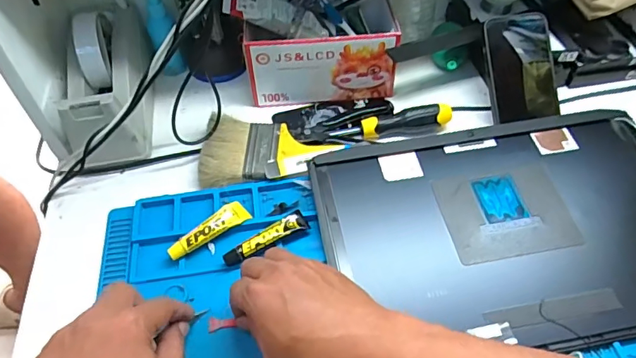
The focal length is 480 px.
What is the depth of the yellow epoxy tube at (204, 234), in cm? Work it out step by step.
Edge pixels: (167, 251), (245, 207)
True span ≈ 8.7 cm
Span in pixels = √((245 − 167)² + (251 − 207)²) = 90 px
Depth = focal length × true span ÷ span in pixels = 480 × 8.7 ÷ 90 = 46.4 cm
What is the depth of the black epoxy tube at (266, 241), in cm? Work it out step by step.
Edge pixels: (225, 263), (304, 218)
True span ≈ 8.8 cm
Span in pixels = √((304 − 225)² + (263 − 218)²) = 91 px
Depth = focal length × true span ÷ span in pixels = 480 × 8.8 ÷ 91 = 46.4 cm
